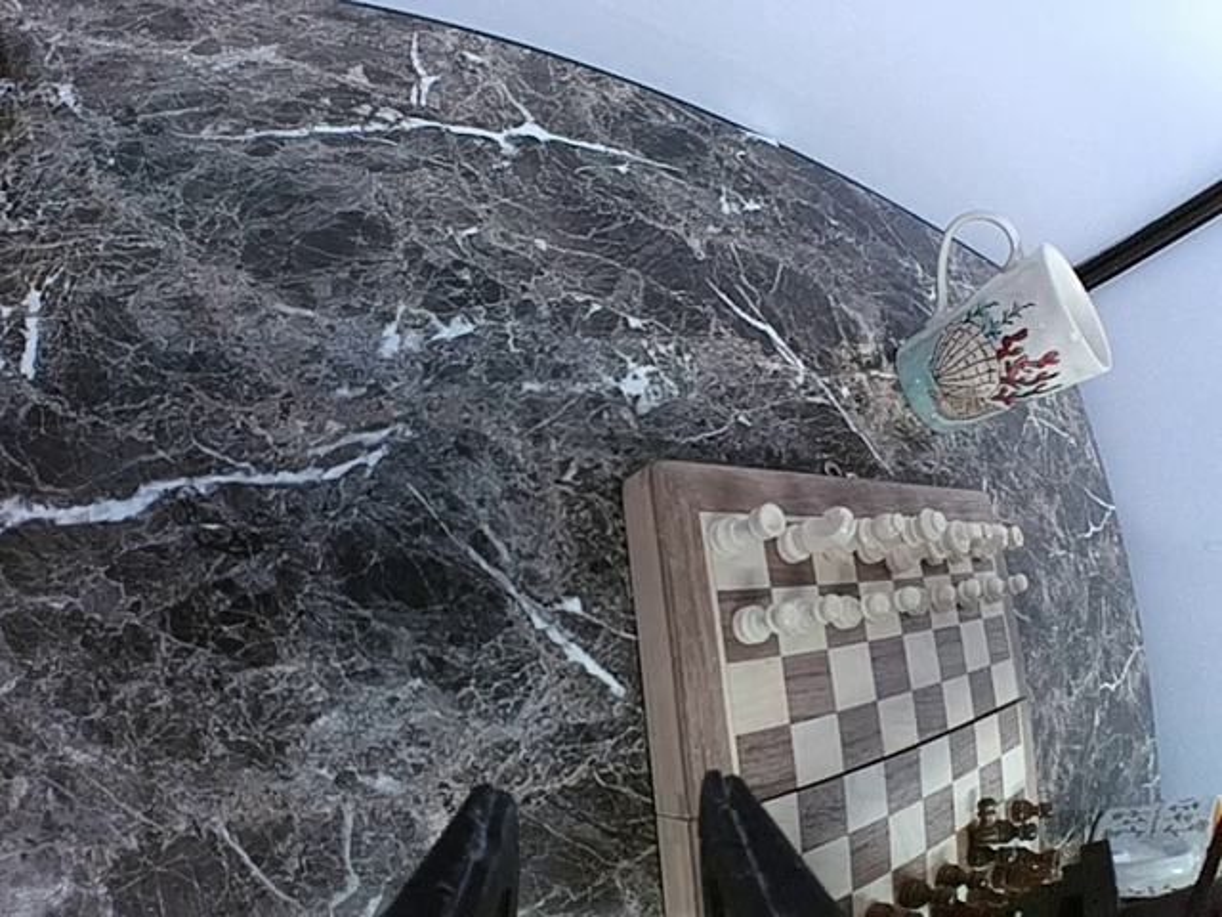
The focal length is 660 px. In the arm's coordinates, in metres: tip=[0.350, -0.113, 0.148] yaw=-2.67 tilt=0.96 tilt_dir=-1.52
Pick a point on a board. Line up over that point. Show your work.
Board: at (804, 711)
Spot straight below the gripper: (408, 766)
Offset right in the image ≈ 0.161 m
Offset up in the image ≈ 0.018 m
Image right, in the arm's axes = (cos(yaw), sin(yaw)) = (cos(-2.67), sin(-2.67)) = (-0.891, -0.454)
Image up, in the arm's axes = (-sin(yaw), cos(yaw)) = (0.454, -0.891)
Move = offset right · image right + offset up · image up = 0.161 · (-0.891, -0.454) + 0.018 · (0.454, -0.891) = (-0.135, -0.089) m
Target = tip + move = (0.350, -0.113) + (-0.135, -0.089) = (0.215, -0.202) m
Length of the move = √((-0.135)² + (-0.089)²) = 0.162 m
Lined up already (within 0.02 m)? 0.162 ≥ 0.02, so no
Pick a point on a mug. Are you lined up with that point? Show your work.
Mug: at (1024, 339)
Spot straight below the gripper: (408, 766)
Offset right in the image ≈ 0.316 m
Offset up in the image ≈ 0.216 m
Image right, in the arm's axes = (cos(yaw), sin(yaw)) = (cos(-2.67), sin(-2.67)) = (-0.891, -0.454)
Image up, in the arm's axes = (-sin(yaw), cos(yaw)) = (0.454, -0.891)
Move = offset right · image right + offset up · image up = 0.316 · (-0.891, -0.454) + 0.216 · (0.454, -0.891) = (-0.183, -0.336) m
Target = tip + move = (0.350, -0.113) + (-0.183, -0.336) = (0.167, -0.449) m
Length of the move = √((-0.183)² + (-0.336)²) = 0.383 m
Lined up (within 0.02 m)? 0.383 ≥ 0.02, so no
